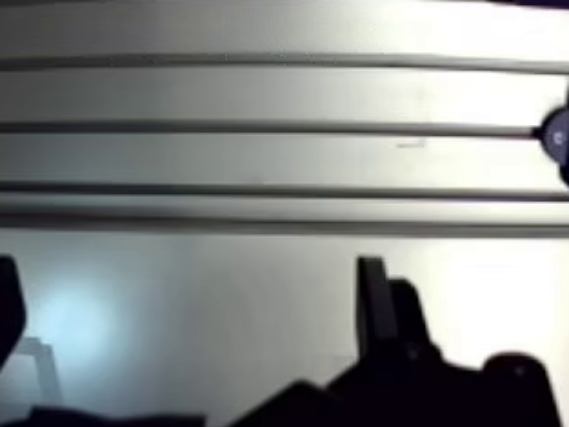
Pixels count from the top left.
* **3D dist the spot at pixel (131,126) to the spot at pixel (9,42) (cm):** 11.6
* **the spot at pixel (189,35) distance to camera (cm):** 48.2
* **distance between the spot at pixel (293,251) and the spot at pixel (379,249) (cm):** 6.4
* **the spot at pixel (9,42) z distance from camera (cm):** 48.9
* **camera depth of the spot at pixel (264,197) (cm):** 52.7
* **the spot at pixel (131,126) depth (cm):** 51.3
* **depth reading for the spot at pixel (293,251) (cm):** 52.8
